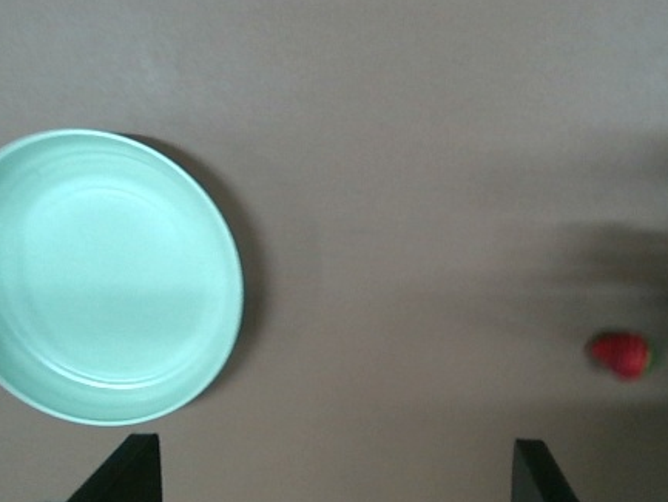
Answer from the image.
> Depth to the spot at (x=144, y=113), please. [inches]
15.6 inches
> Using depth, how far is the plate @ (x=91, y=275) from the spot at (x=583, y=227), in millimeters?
334 millimeters
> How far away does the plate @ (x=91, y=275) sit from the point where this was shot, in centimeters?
42.1 centimeters
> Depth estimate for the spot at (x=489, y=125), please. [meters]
0.375 meters
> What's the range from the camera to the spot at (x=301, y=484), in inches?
17.4 inches
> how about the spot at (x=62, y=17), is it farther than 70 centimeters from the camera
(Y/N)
N
